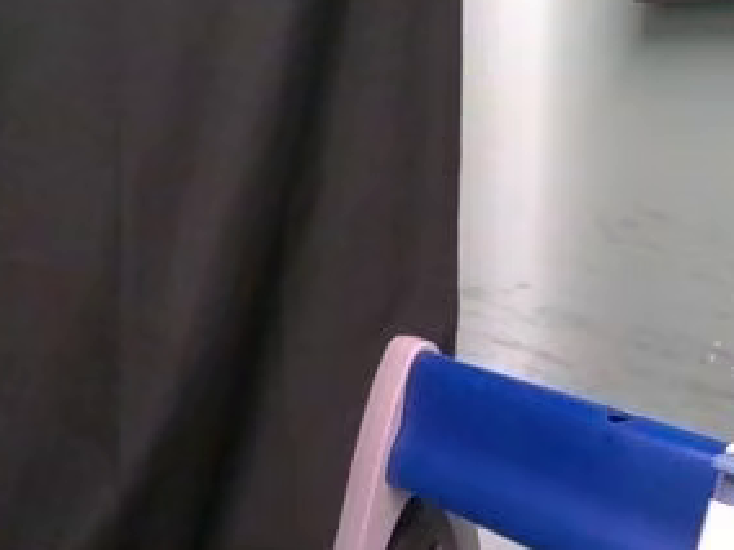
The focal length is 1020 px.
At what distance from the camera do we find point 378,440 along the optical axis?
515mm

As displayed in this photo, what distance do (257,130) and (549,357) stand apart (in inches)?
15.09

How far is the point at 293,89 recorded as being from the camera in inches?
32.91

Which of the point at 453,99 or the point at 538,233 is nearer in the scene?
the point at 453,99

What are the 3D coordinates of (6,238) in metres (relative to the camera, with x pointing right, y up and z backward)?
(-0.270, 0.025, -0.788)

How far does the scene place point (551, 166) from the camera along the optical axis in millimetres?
979

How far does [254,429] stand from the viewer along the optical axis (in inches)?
35.70

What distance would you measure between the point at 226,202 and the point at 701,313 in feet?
1.33

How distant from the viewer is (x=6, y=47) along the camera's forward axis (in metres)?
0.77

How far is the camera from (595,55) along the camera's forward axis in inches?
36.17

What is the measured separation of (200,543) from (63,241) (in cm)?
29.4

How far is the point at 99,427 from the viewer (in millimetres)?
826

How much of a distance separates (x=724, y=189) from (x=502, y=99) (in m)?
0.22

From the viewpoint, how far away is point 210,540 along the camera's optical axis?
35.58 inches

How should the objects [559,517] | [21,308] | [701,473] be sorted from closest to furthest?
[701,473]
[559,517]
[21,308]

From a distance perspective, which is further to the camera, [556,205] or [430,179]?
[556,205]

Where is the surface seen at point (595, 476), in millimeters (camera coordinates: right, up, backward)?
(96, -85, -418)

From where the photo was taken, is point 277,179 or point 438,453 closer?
point 438,453

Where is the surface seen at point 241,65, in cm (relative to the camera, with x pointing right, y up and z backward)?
(-9.5, 15.9, -81.6)

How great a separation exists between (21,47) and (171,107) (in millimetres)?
112

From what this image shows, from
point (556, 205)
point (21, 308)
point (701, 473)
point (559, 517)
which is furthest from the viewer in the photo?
point (556, 205)

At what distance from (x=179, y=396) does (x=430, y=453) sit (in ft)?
1.27

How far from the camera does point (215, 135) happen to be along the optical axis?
2.693ft
